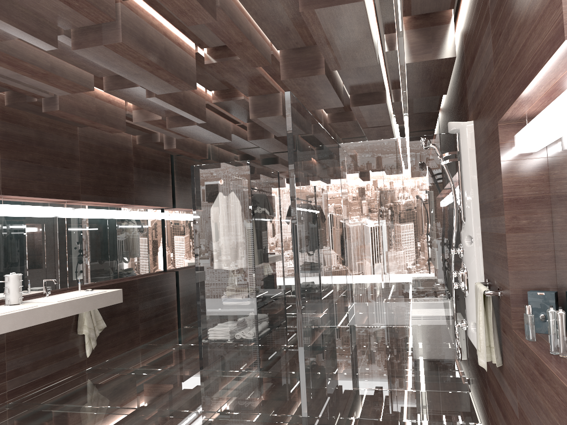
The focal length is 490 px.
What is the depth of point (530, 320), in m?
1.944
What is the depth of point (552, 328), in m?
1.723
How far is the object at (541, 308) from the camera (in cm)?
207.0
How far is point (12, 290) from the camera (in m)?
4.015
